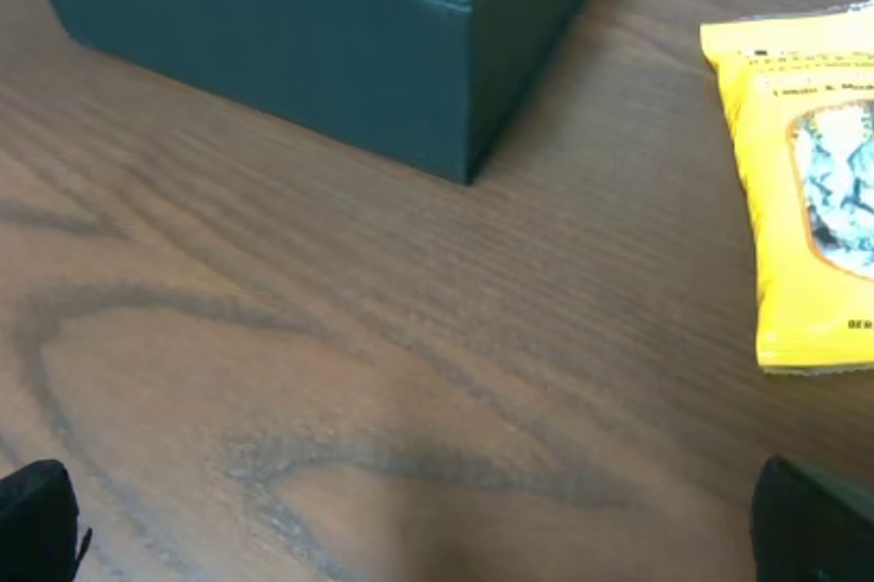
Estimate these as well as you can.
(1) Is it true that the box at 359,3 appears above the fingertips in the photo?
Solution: Yes.
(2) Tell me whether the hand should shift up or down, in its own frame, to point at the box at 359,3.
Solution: Move the gripper up.
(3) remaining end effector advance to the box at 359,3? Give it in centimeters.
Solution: Roughly 15.1 centimeters ahead of the tips.
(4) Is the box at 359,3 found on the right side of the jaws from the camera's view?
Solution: No.
